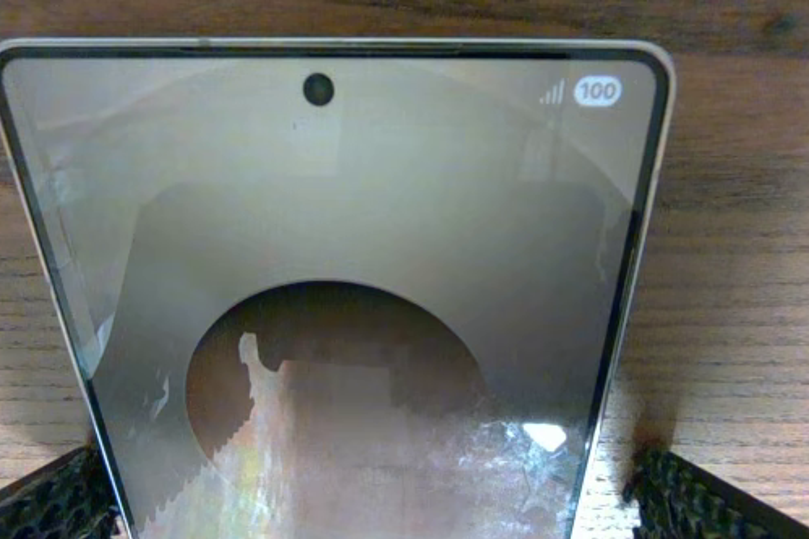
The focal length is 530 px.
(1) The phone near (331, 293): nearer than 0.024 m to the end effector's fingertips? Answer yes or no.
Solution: no
